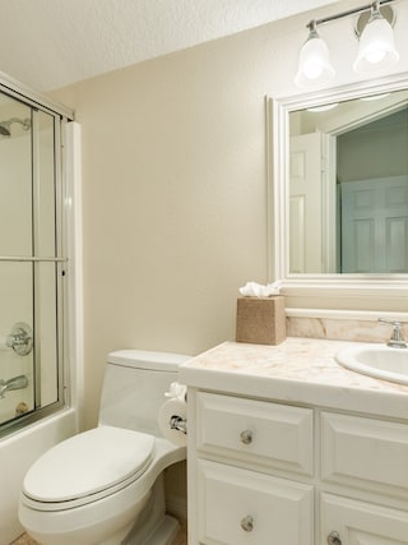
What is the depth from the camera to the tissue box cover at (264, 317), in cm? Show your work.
Edge pixels: (235, 320), (286, 320)
Real span parallel to the image plane: about 17.9 cm
Apparent span = 286 - 235 = 51 px
Focal length: about 350 px
Depth = focal length * real span / apparent span = 350 * 17.9 / 51 = 122.8 cm
